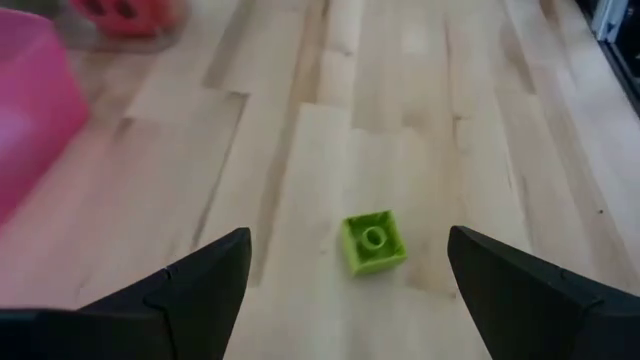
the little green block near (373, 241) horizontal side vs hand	Right.
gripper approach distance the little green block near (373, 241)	7.8 centimeters.
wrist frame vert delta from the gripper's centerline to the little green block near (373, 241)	Down by 4.6 centimeters.
